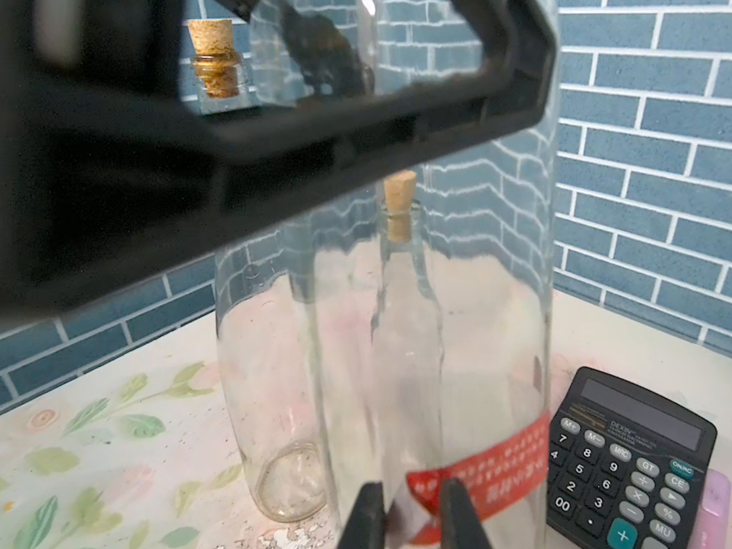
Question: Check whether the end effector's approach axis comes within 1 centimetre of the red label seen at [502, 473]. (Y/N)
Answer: N

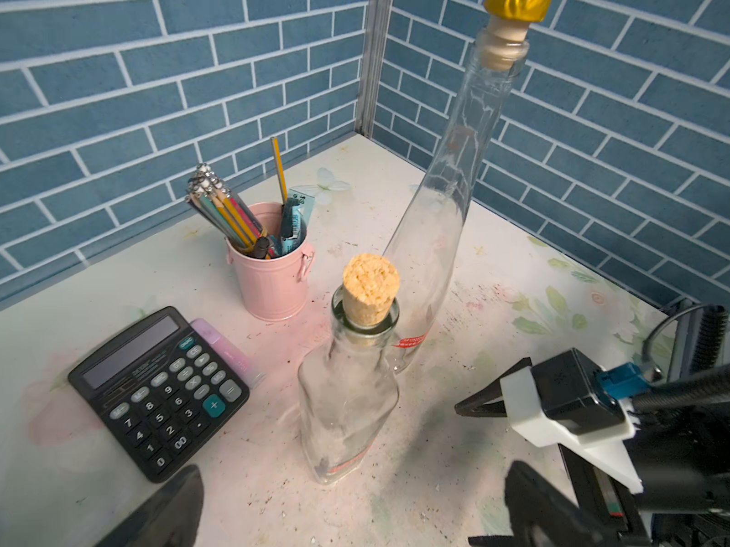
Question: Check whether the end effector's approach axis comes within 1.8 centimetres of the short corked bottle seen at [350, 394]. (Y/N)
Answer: N

